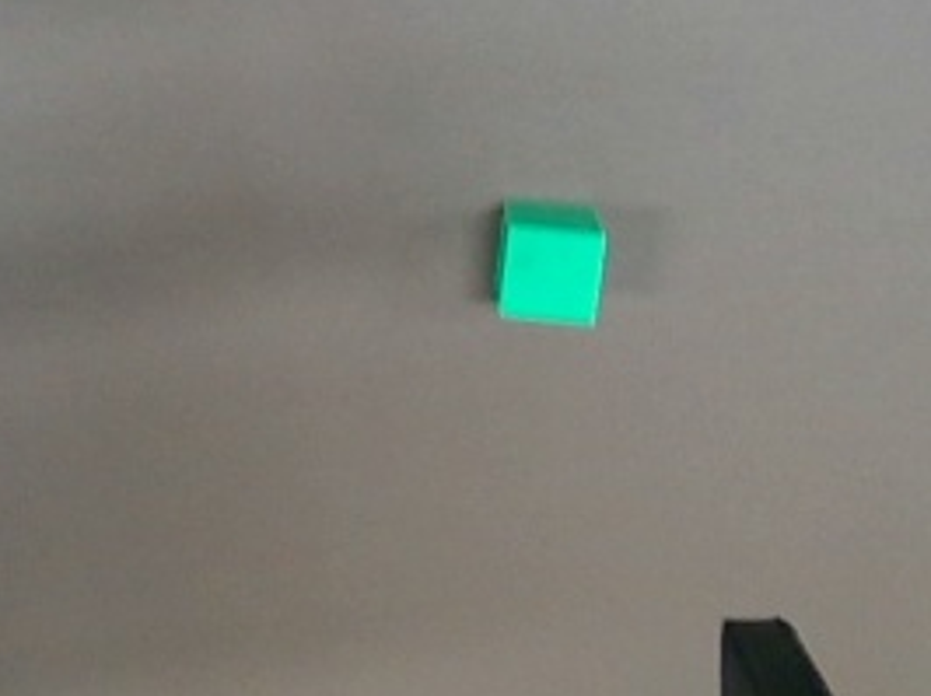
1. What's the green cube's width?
45 mm
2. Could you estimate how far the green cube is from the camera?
499 mm
